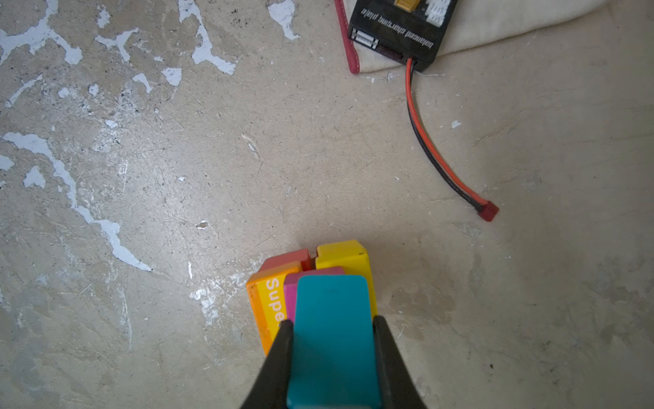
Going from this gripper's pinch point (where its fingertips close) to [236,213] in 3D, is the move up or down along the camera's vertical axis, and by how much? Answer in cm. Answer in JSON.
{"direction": "up", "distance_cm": 4.2}

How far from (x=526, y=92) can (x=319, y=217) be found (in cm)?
20.6

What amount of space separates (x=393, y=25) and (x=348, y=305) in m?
0.178

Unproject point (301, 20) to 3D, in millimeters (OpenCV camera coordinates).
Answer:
(-20, -137, 185)

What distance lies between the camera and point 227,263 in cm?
18.9

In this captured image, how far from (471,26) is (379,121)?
10.0 centimetres

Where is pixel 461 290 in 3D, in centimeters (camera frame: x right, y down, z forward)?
(11.8, 7.2, 20.3)

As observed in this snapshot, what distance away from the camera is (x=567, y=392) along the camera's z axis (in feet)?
0.703

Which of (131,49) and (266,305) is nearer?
(266,305)

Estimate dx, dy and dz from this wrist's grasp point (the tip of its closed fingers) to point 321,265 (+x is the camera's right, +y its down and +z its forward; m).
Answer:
(-0.002, -0.020, 0.027)

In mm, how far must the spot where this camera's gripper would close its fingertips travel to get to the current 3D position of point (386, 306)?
121

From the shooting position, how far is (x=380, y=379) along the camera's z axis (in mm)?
71

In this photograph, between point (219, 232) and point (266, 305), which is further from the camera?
point (219, 232)

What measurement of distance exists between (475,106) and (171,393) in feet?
1.116

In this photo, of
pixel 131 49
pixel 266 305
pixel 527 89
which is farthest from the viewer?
pixel 527 89

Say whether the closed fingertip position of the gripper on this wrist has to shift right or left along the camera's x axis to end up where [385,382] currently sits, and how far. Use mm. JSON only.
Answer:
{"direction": "right", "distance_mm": 18}

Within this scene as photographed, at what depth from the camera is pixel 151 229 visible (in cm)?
18.4

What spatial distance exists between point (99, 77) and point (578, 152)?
0.404 meters

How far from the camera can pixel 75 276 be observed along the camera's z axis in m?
0.181

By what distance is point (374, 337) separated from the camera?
84 mm

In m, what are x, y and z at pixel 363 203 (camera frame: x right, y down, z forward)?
(0.031, 0.000, 0.194)

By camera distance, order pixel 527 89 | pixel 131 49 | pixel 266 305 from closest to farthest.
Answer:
1. pixel 266 305
2. pixel 131 49
3. pixel 527 89

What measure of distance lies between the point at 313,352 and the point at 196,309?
0.153m

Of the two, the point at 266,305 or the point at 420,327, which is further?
the point at 420,327

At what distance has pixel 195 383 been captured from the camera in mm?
191

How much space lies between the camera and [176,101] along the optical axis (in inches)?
7.12

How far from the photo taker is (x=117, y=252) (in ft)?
0.599
